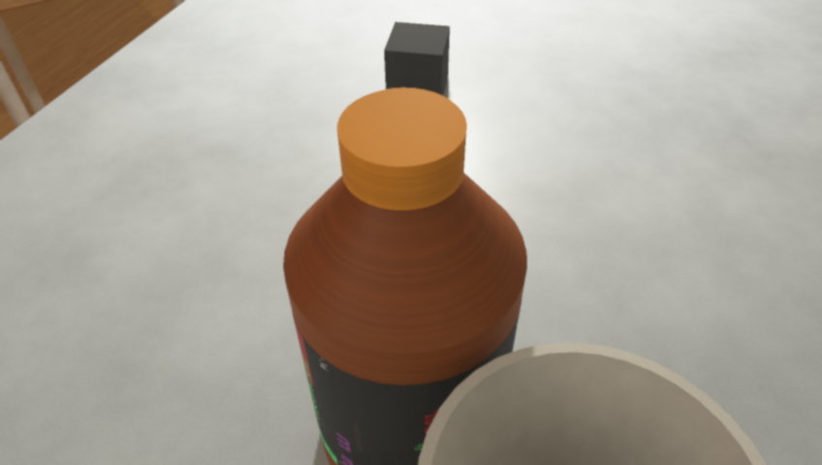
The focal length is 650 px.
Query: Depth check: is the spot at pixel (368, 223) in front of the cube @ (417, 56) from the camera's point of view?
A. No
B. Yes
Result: B
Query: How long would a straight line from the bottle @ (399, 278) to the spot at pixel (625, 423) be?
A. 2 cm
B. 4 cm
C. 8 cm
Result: C
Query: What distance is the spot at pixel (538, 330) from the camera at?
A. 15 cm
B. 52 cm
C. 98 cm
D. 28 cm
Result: D
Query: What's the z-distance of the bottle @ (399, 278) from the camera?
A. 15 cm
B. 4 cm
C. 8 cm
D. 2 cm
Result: A
